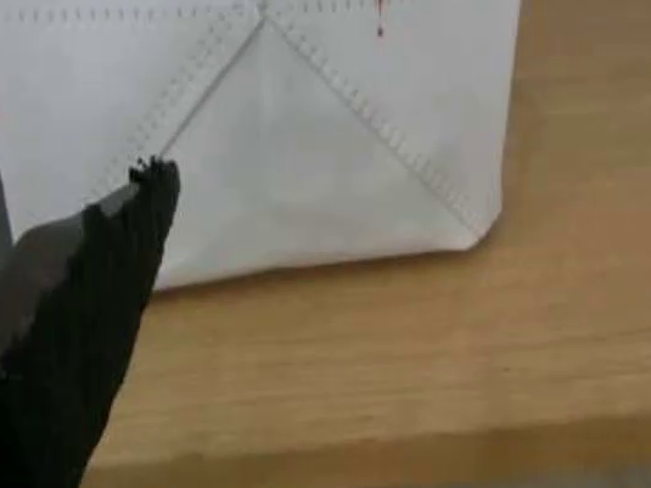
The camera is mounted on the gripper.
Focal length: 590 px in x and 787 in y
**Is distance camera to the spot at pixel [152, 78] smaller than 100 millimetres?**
no

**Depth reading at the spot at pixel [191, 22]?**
206 millimetres

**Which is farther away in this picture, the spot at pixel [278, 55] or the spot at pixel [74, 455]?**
the spot at pixel [278, 55]

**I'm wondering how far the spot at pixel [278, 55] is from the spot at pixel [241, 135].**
28 millimetres

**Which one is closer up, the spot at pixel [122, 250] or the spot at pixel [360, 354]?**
the spot at pixel [122, 250]

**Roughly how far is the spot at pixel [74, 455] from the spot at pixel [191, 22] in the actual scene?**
141 millimetres

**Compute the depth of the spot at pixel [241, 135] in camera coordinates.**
227 millimetres

